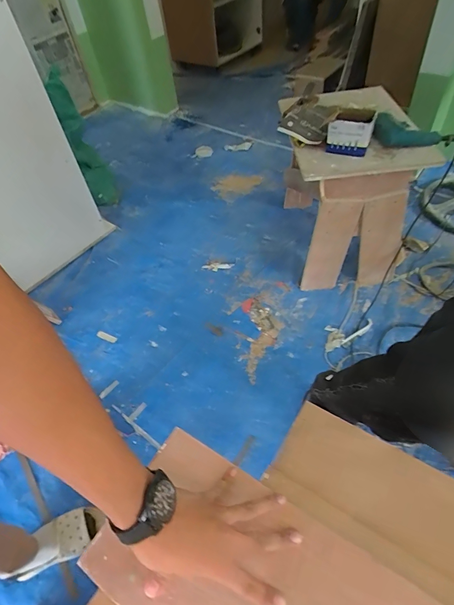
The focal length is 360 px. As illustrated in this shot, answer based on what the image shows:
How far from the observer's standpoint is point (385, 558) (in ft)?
1.23

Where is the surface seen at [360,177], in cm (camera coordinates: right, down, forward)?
(43.1, -40.4, 115.3)

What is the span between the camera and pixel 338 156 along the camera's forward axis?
3.943 feet

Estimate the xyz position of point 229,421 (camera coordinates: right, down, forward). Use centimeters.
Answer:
(0.8, 39.3, 117.6)

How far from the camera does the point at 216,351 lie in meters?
1.33

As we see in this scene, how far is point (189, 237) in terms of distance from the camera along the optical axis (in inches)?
69.31

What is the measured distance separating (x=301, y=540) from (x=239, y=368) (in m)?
0.90

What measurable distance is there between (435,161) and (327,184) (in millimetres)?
355

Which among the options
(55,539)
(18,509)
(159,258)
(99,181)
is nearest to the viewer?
(55,539)

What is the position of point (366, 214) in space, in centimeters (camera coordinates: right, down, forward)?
(50.2, -31.9, 128.9)

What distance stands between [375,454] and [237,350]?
2.896 ft

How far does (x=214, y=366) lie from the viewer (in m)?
1.30

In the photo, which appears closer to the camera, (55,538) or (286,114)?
(55,538)

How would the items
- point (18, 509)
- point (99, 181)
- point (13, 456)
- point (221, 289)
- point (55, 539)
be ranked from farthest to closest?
point (99, 181) > point (221, 289) > point (13, 456) > point (18, 509) > point (55, 539)

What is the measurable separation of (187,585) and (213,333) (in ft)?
3.30

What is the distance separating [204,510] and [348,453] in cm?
20.7

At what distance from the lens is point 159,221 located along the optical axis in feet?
6.17

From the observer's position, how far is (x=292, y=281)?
154.4 centimetres

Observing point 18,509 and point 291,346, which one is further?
point 291,346

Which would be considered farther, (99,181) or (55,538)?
(99,181)

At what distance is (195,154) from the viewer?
2.21 meters

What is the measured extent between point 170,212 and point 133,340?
2.669ft

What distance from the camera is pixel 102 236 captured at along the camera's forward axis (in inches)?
68.12
